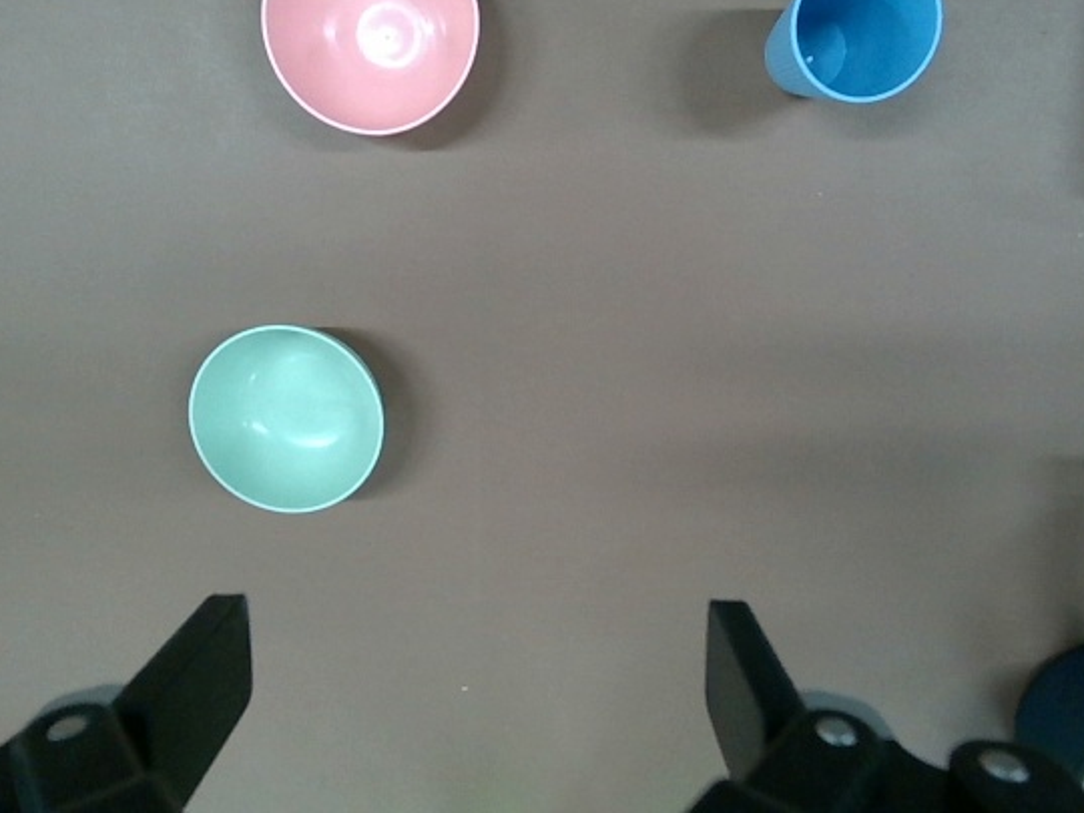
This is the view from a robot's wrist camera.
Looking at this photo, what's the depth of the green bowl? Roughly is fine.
590 mm.
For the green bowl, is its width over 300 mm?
No.
